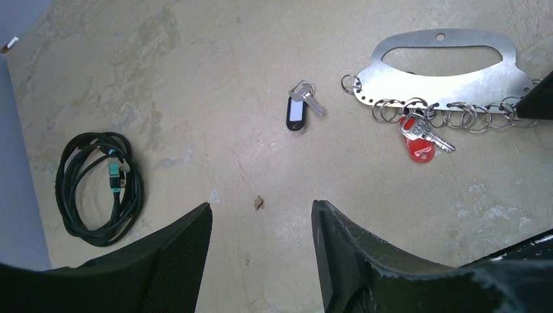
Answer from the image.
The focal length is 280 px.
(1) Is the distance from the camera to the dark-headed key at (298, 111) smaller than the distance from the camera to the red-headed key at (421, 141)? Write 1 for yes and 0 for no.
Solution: 0
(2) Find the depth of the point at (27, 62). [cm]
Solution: Roughly 56.0 cm from the viewpoint.
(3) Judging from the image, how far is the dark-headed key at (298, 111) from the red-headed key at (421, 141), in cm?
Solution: Roughly 13.0 cm.
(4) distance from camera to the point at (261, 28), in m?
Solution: It's roughly 0.356 m from the lens.
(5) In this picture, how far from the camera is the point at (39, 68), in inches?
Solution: 21.3 in.
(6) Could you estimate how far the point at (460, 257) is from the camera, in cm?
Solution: Looks like 24.9 cm.
